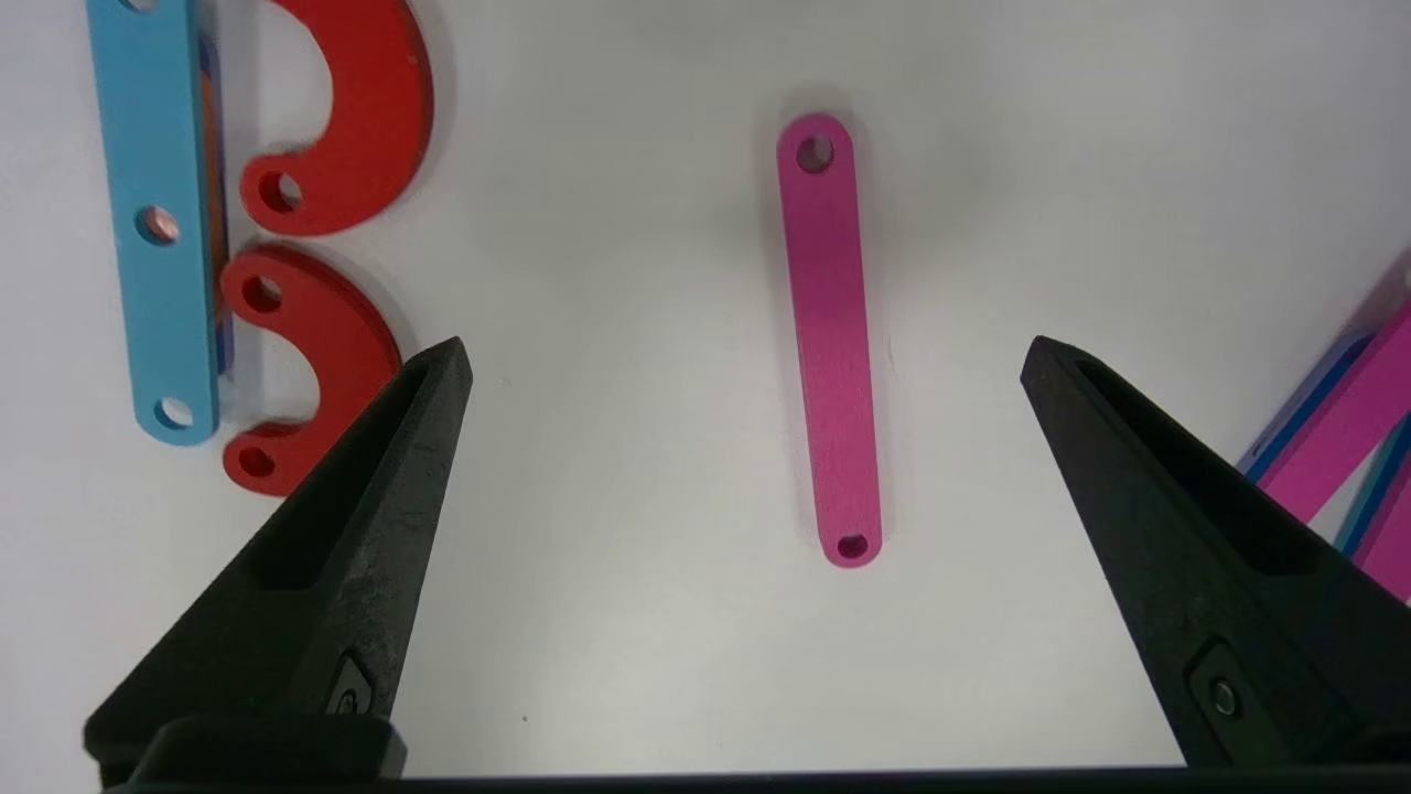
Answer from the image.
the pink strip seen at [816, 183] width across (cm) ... 1.8
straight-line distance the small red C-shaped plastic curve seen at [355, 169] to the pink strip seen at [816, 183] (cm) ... 10.9
